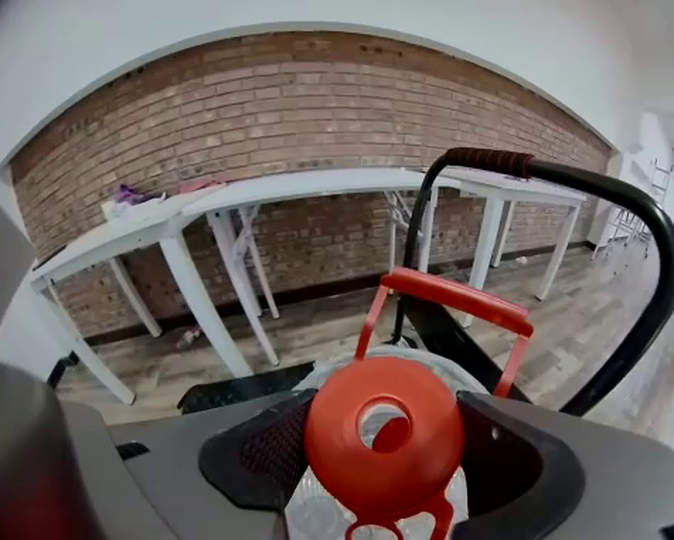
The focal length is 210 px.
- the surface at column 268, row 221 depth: 113.4 cm
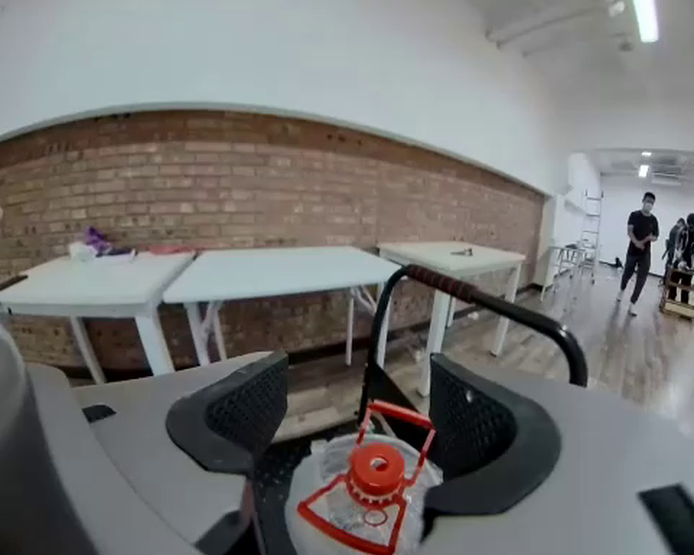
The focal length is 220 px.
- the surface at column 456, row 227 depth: 165.1 cm
